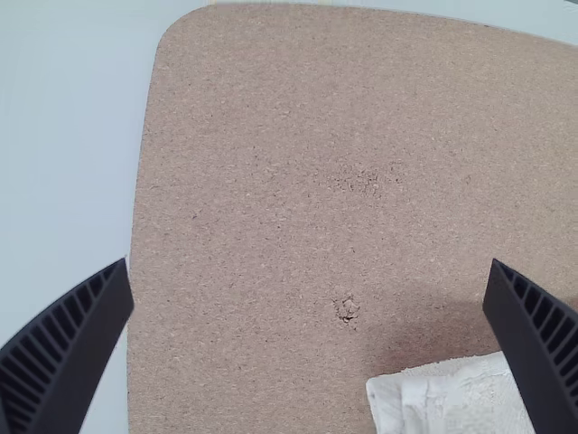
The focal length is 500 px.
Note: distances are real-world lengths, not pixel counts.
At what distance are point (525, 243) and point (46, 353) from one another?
0.864ft

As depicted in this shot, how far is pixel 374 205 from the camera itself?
27.3 cm

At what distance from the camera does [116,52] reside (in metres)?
0.283

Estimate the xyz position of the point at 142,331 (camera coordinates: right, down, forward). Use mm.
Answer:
(-93, 58, 255)

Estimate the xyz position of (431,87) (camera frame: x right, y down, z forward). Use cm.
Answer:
(7.3, -8.5, 28.8)

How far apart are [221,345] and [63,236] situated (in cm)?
11.5

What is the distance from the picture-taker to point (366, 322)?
26.2cm

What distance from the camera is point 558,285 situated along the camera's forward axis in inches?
10.66

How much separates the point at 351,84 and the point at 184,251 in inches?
5.37

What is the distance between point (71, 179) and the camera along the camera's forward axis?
0.269 m

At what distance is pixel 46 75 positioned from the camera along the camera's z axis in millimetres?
279

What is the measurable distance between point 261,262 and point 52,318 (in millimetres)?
176

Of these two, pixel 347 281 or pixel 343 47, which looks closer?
pixel 347 281

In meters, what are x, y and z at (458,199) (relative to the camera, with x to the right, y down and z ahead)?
(0.084, -0.015, 0.276)

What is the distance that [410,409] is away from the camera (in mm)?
225

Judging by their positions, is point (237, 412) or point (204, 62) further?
point (204, 62)

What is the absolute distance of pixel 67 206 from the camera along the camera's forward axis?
0.266 m

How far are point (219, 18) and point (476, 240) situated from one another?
0.209 meters

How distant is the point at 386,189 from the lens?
275 mm

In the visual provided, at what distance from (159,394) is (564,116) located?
1.014 ft

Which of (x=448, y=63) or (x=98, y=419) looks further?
(x=448, y=63)
